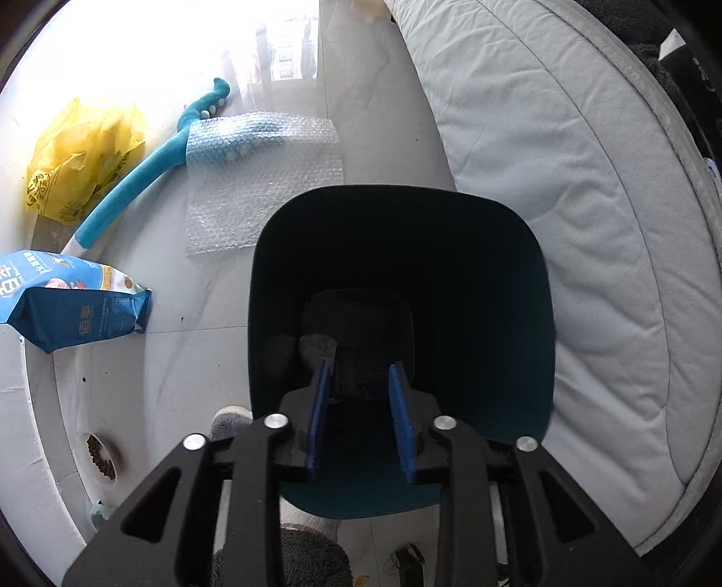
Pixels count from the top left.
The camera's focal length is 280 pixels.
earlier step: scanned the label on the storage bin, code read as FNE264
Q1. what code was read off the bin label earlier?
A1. FNE264

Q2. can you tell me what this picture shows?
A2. an open gripper is over a dark teal bin on a shiny pale tiled floor, with a padded whitish cushion on the right and a blue stick-like thing, bubble wrap and bags on the left.

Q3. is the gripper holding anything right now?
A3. no, nothing between its jaws

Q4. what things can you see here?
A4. dark bin, bubble wrap, yellow plastic bag, blue packet, blue stick-like object, padded whitish cushion

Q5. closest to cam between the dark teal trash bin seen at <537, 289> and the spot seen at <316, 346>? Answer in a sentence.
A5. Of the dark teal trash bin seen at <537, 289> and the spot seen at <316, 346>, the one in front from the camera's view is the dark teal trash bin.

